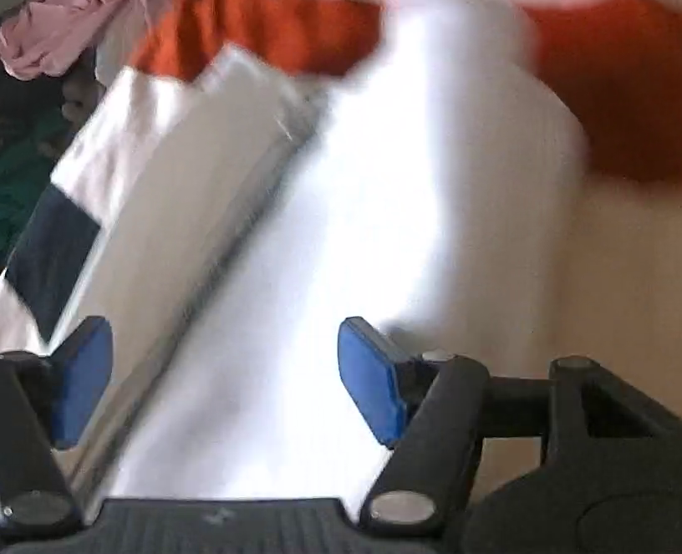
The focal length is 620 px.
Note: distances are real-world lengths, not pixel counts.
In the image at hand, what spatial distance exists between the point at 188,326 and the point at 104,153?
0.221 m

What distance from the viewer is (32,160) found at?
3.280ft

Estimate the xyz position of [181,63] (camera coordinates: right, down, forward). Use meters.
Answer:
(-0.110, -0.150, 0.411)

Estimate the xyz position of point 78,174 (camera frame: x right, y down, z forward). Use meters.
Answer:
(-0.200, -0.077, 0.443)

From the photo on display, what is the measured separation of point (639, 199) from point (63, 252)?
14.57 inches

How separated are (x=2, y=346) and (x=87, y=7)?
0.794m

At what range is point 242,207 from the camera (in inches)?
11.11

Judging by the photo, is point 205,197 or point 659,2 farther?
point 205,197

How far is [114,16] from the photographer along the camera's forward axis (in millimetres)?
960

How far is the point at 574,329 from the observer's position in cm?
17.6

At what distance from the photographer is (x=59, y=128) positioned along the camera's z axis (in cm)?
102.5

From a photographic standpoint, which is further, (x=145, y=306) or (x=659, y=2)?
(x=145, y=306)

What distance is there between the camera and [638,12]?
202 millimetres

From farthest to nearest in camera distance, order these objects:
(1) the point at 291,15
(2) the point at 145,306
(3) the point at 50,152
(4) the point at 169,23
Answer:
(3) the point at 50,152 > (4) the point at 169,23 > (1) the point at 291,15 > (2) the point at 145,306

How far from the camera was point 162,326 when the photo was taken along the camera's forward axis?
269mm

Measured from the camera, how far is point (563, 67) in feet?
0.722

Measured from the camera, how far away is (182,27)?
1.408ft

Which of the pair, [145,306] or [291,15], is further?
[291,15]

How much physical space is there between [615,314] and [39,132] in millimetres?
1083

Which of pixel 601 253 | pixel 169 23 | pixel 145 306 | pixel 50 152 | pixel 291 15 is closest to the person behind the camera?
pixel 601 253

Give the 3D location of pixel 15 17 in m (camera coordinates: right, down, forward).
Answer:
(-0.626, -0.501, 1.019)

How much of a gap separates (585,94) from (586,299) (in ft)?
0.259

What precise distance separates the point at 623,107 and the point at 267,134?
0.165 meters
